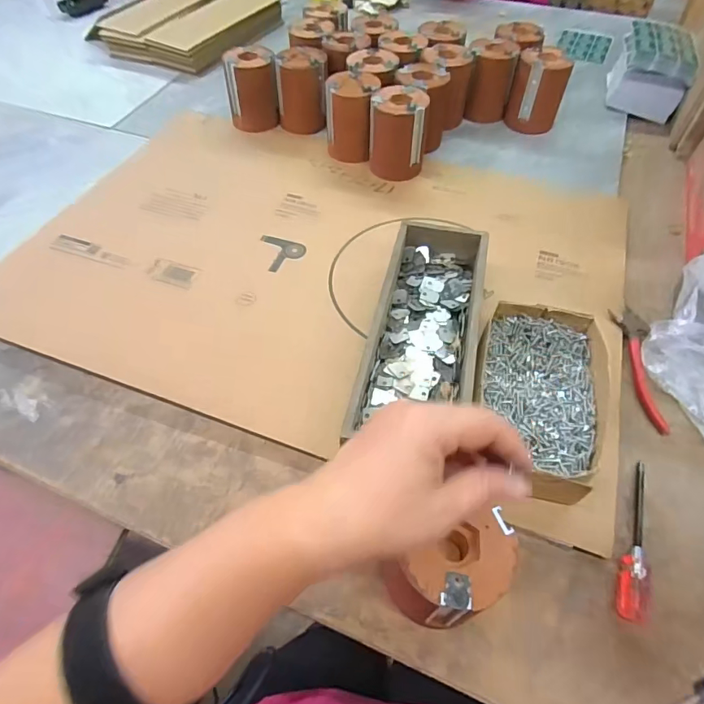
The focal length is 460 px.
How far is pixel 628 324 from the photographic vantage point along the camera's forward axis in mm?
504

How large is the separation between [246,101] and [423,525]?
714 mm

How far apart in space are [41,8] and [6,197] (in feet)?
2.601

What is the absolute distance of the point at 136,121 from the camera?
2.540 feet

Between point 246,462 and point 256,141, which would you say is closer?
point 246,462

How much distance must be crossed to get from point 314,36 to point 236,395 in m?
0.623

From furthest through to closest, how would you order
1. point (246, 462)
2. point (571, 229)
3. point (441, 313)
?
point (571, 229)
point (441, 313)
point (246, 462)

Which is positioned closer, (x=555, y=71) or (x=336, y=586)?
(x=336, y=586)

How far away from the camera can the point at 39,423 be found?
45.5cm

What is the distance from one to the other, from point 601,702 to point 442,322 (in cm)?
33.0

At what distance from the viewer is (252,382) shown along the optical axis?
0.479 metres

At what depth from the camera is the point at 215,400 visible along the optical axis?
1.515ft

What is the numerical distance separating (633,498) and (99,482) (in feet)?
1.567

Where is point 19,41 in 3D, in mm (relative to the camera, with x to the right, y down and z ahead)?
(-684, -640, 947)

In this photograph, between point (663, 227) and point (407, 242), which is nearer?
point (407, 242)

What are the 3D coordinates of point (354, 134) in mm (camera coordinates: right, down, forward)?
(3, -313, 662)

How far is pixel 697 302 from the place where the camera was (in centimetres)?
45.2

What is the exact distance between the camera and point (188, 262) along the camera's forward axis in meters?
0.570

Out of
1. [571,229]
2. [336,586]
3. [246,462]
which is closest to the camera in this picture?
[336,586]

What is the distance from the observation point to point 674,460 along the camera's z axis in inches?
16.68

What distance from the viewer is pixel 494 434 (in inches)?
8.43

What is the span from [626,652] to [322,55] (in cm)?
79.8

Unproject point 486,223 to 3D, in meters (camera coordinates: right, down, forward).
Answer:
(0.180, -0.171, 0.614)
